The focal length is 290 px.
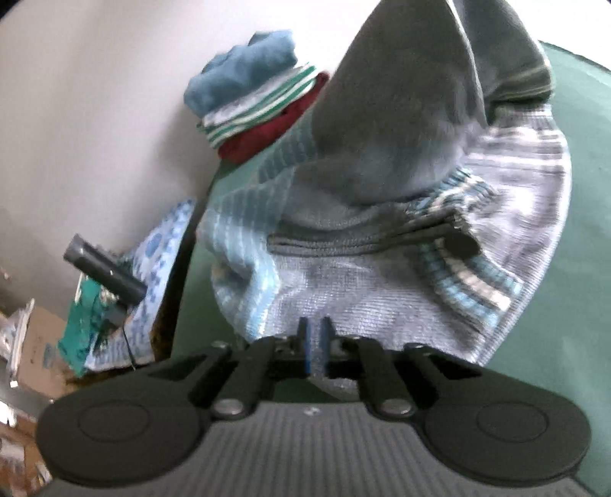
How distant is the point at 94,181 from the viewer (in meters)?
0.673

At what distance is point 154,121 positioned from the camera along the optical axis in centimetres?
60.1

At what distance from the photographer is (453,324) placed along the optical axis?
0.568ft

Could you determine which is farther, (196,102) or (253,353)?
(196,102)

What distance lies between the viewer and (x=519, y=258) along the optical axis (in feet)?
0.573

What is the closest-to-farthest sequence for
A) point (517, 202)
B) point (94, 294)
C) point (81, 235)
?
1. point (517, 202)
2. point (94, 294)
3. point (81, 235)

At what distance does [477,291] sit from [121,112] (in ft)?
2.748

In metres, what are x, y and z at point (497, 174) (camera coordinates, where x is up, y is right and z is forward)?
(0.075, 0.171, 0.219)

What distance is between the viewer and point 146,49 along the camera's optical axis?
1.486 ft

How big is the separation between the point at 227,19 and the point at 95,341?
2.877 feet

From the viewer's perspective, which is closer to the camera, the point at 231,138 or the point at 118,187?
the point at 231,138

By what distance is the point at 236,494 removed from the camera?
33mm

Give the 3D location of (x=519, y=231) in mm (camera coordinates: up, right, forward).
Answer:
(19, 164, 184)

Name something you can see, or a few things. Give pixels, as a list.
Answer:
- grey striped sweater (381, 236)
- green counter (580, 191)

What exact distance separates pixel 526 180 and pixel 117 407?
30.2 centimetres

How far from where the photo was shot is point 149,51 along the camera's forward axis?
18.13 inches

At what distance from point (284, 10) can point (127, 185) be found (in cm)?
66.2

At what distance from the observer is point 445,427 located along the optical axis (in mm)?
49
